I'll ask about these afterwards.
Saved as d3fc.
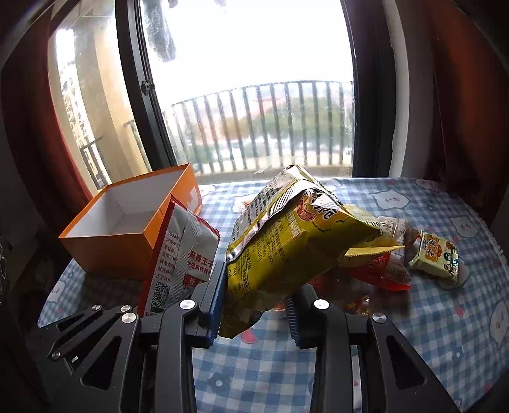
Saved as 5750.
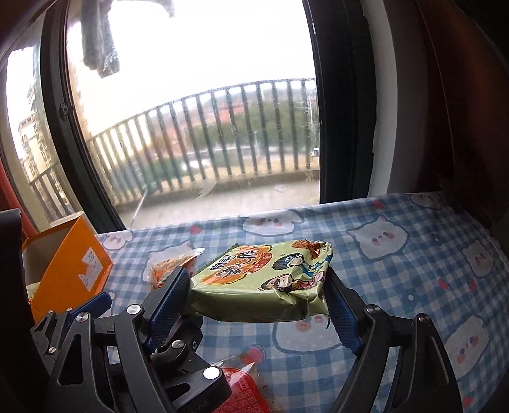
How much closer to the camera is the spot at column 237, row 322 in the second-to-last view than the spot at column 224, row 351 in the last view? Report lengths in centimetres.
7.2 cm
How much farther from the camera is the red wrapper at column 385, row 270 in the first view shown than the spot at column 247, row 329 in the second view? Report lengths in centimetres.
3.3 cm
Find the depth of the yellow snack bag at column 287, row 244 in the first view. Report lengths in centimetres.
7.9 cm
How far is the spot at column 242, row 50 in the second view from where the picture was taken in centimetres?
33.5 cm
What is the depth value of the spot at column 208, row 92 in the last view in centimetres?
40.2 cm
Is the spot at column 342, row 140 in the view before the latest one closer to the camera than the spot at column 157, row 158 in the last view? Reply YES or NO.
NO
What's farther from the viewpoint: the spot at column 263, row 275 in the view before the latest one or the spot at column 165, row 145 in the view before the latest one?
the spot at column 165, row 145 in the view before the latest one
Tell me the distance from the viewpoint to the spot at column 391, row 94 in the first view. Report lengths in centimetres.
39.4 cm
